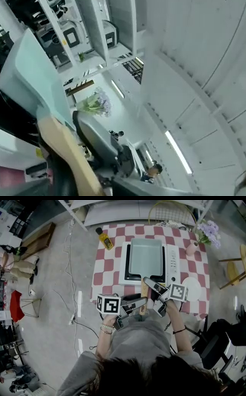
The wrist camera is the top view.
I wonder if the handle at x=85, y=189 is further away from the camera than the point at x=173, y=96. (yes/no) no
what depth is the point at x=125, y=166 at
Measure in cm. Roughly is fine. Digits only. 17
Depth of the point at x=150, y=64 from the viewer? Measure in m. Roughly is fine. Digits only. 2.97
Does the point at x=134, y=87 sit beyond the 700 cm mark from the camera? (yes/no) no
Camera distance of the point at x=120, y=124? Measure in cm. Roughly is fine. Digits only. 507
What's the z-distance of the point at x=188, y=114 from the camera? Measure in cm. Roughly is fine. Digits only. 274
